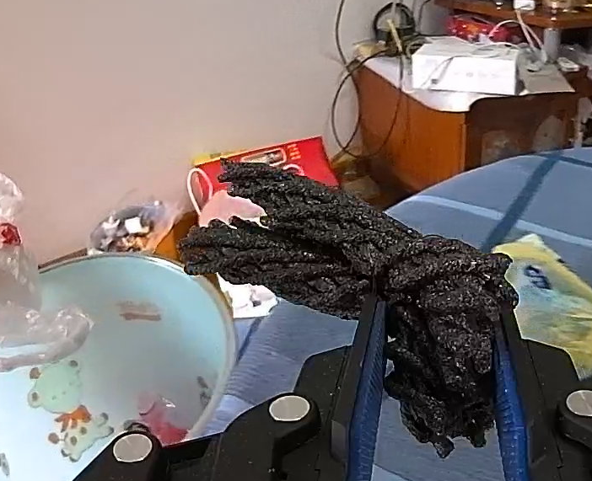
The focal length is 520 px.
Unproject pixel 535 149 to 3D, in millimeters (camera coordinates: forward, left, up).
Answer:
(1277, -638, 241)

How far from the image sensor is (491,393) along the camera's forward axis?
10.1cm

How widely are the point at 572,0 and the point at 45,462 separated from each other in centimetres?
146.9

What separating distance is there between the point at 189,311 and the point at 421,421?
0.922 feet

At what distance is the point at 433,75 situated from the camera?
1.100 meters

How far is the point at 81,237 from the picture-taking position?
1389mm

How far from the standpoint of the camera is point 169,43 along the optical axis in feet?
4.101

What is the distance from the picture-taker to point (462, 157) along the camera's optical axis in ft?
3.866

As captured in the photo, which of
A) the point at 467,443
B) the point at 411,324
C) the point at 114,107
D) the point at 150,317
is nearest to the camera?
the point at 411,324

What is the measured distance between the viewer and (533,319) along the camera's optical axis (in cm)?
22.5

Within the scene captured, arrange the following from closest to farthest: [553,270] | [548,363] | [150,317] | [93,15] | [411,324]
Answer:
1. [548,363]
2. [411,324]
3. [553,270]
4. [150,317]
5. [93,15]

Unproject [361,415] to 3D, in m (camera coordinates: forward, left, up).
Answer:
(0.082, -0.009, -0.029)

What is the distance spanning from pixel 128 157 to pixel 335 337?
3.960 ft

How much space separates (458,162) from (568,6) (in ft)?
1.760

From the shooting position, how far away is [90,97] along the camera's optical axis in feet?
4.044

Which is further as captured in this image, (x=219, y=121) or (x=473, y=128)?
(x=219, y=121)

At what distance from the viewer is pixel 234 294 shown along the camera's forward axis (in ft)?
3.848

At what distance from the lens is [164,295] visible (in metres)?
0.385

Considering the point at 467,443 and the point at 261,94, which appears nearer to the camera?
the point at 467,443

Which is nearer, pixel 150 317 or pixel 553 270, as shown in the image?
pixel 553 270

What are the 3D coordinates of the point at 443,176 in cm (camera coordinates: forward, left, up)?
(127.8, -37.1, 16.2)

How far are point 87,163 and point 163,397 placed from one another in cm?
102.1

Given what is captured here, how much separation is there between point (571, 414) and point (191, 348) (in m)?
0.364
